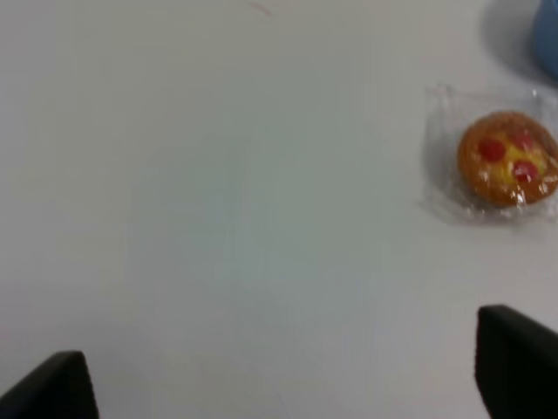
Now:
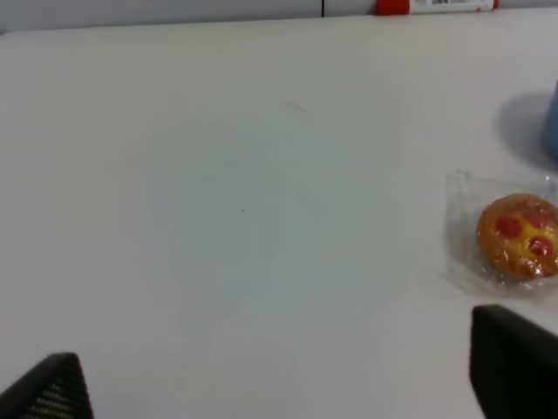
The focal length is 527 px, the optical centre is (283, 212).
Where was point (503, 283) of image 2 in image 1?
[483, 211]
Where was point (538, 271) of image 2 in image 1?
[520, 198]
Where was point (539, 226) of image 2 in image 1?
[523, 148]
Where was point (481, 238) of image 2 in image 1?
[462, 163]
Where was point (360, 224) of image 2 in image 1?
[333, 150]
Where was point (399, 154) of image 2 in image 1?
[376, 68]
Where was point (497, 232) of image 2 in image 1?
[479, 156]
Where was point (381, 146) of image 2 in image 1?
[356, 58]
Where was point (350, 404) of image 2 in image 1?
[323, 342]
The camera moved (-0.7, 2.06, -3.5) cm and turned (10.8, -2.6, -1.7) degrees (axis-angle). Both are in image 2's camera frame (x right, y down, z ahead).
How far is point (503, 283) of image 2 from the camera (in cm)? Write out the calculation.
In image 1: (483, 211)
Lens distortion: small
Corrected for the turn = (483, 211) rotated by (-10.8, 2.6, 1.7) degrees = (513, 319)
Parallax in y = 319 - 283 = 36 px
Pixels from centre = 319 - 212 = 107 px
Depth = (focal length × move down - pixels from centre × move ahead) / parallax = (527 × 2.06 - 107 × (-3.5)) / 36 = (1085.62 - (-374.5)) / 36 = 1460.12 / 36 = 40.6 cm
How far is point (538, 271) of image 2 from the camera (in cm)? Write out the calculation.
In image 1: (520, 198)
Lens distortion: small
Corrected for the turn = (520, 198) rotated by (-10.8, 2.6, 1.7) degrees = (552, 307)
Parallax in y = 307 - 271 = 36 px
Pixels from centre = 307 - 212 = 95 px
Depth = (focal length × move down - pixels from centre × move ahead) / parallax = (527 × 2.06 - 95 × (-3.5)) / 36 = (1085.62 - (-332.5)) / 36 = 1418.12 / 36 = 39.4 cm
